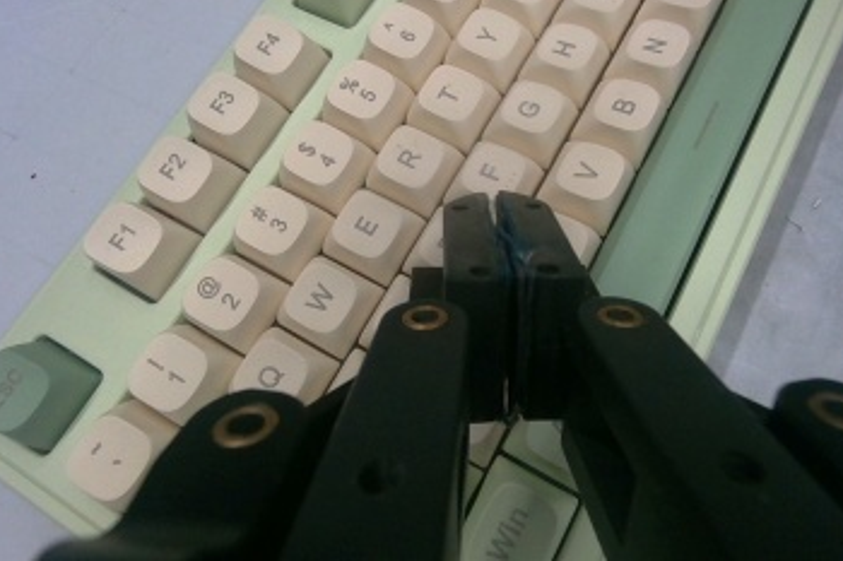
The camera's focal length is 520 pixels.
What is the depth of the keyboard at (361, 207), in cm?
12.4
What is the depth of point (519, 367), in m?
0.09
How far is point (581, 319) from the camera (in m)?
0.08
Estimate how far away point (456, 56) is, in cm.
12.7
